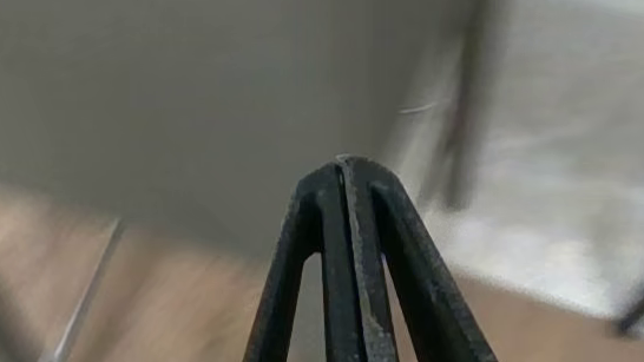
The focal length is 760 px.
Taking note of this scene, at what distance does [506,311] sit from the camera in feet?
3.070

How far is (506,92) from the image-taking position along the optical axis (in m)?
1.149

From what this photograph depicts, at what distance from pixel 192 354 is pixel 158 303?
0.086 m

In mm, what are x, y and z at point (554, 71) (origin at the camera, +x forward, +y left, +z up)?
(1165, -346, 164)

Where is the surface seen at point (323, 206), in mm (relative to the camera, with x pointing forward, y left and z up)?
(120, 0, -4)

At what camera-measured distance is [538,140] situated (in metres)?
1.090

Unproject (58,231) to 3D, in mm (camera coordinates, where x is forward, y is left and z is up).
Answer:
(1040, 370, -71)

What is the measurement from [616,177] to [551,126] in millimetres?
117

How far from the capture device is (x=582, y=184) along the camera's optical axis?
41.04 inches

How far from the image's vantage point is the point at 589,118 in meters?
1.109

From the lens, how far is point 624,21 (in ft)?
4.008

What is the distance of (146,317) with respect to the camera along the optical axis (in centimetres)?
95.1

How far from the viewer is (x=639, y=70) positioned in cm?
116.0

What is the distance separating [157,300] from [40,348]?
0.518ft

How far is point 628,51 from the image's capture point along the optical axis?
1184 mm
